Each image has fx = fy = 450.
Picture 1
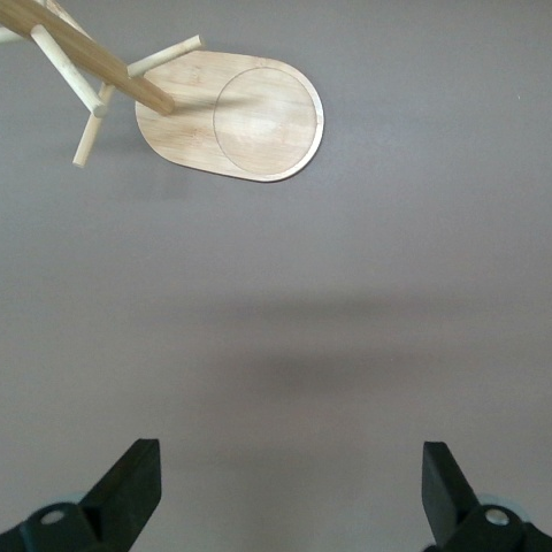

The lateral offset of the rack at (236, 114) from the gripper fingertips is 8.8 cm to the left.
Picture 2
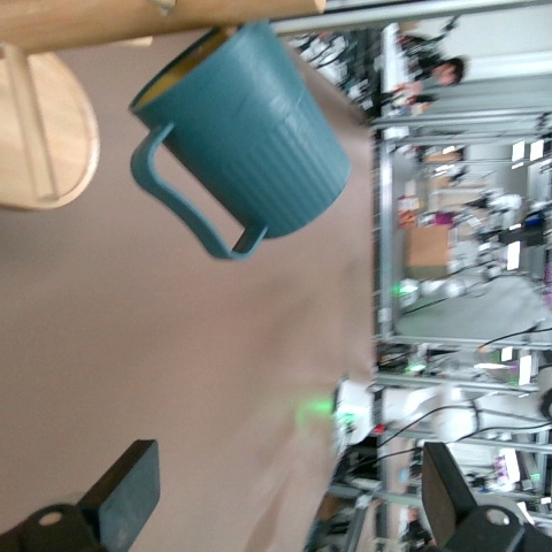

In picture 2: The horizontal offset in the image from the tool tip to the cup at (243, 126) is 2.6 cm to the left.
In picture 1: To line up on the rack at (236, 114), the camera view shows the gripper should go up.
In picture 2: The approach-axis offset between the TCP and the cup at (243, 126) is 5.7 cm.
